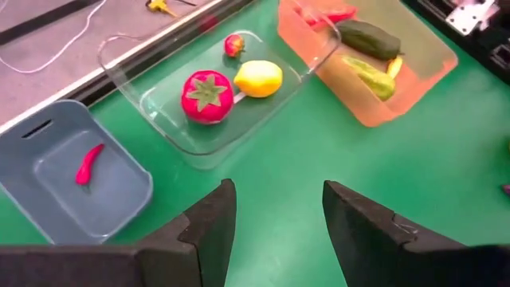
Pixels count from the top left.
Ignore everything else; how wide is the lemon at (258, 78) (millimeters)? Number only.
70
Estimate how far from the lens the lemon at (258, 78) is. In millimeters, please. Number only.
351
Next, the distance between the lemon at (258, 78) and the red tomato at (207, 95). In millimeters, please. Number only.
82
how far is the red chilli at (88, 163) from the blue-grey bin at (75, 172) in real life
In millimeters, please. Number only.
20
